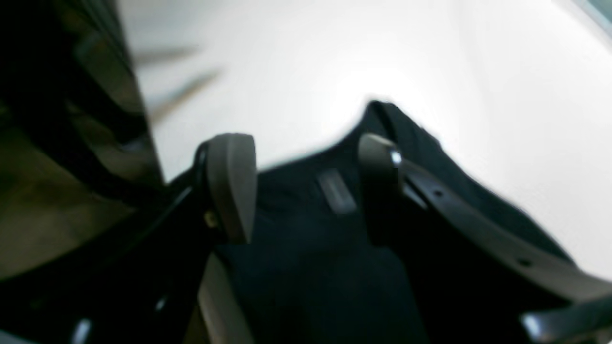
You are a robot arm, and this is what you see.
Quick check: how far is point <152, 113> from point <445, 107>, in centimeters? 32 cm
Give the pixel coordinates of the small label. <336, 190>
